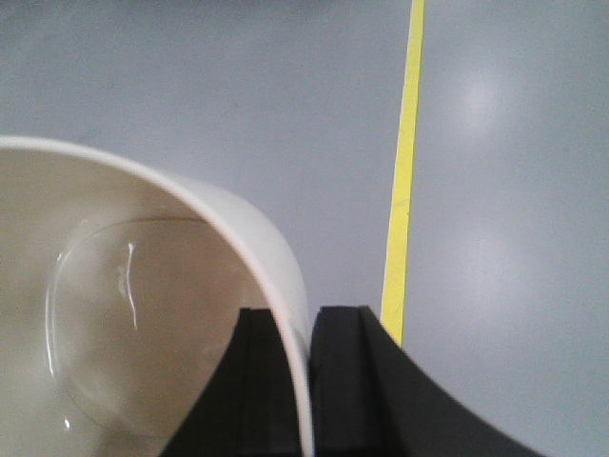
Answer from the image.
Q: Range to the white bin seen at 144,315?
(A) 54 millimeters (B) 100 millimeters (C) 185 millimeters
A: (C) 185 millimeters
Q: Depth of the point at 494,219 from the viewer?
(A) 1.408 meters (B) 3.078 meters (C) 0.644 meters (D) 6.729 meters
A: (A) 1.408 meters
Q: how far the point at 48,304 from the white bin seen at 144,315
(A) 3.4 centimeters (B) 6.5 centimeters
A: (A) 3.4 centimeters
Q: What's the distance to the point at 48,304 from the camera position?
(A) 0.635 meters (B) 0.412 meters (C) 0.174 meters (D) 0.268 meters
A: (C) 0.174 meters
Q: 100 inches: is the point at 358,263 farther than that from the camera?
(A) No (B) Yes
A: (A) No
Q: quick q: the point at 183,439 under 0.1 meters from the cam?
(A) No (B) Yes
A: (B) Yes
